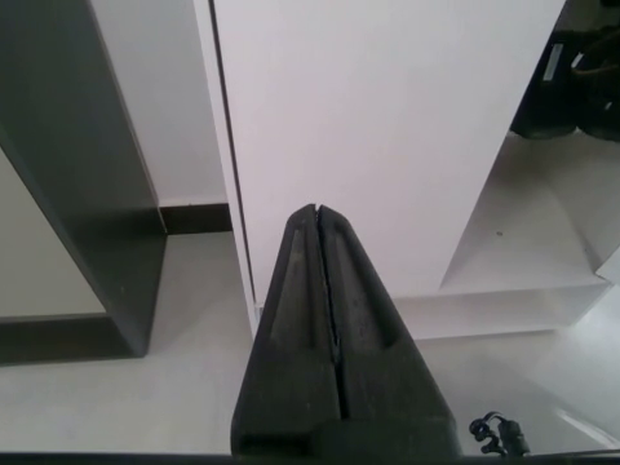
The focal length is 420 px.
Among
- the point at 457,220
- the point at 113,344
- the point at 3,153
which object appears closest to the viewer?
the point at 3,153

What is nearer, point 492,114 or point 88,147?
point 492,114

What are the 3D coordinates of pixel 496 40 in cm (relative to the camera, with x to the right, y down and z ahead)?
(9.8, -10.1, 22.9)

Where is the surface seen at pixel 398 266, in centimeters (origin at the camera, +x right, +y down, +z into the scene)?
(7.7, 3.0, 37.4)

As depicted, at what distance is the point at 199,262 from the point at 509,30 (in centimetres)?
43.8

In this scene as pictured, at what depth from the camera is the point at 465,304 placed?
1.625 ft

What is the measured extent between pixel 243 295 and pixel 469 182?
1.041ft

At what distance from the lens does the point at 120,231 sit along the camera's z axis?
40.9cm

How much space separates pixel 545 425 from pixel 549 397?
3.2 cm

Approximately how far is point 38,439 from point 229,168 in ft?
1.18

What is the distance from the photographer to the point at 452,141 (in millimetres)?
275

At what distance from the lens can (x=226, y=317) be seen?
50.3 centimetres

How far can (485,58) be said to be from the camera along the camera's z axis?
9.29 inches

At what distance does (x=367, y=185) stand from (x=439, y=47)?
99 mm

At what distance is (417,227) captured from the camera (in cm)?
33.7

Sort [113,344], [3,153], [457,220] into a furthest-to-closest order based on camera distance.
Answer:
[113,344] > [457,220] > [3,153]

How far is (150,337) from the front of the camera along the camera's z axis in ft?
1.56

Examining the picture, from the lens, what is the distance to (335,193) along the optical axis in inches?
11.74

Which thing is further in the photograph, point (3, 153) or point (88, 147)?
point (88, 147)

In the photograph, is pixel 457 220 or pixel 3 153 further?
pixel 457 220

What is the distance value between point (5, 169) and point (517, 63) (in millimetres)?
309

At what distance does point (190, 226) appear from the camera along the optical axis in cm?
57.2

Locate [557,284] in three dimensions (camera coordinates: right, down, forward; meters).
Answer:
(0.236, 0.050, 0.417)
